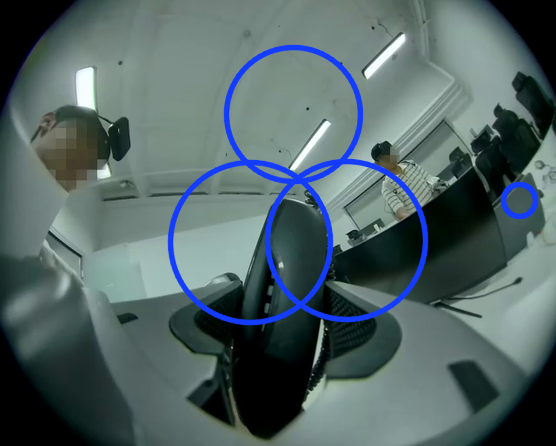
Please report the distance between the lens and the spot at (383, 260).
0.42m.
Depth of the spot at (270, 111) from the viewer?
1.93m.
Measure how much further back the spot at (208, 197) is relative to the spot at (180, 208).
0.45m.
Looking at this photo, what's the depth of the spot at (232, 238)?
2.43m.
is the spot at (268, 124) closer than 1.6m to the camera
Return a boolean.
False
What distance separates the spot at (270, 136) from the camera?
2.41m.
